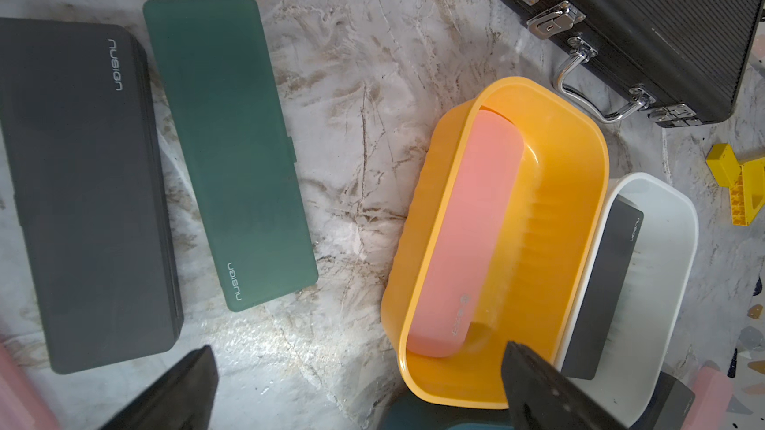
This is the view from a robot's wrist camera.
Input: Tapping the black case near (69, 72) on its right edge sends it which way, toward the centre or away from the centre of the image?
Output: away from the centre
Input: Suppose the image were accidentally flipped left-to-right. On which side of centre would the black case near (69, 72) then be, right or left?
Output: right
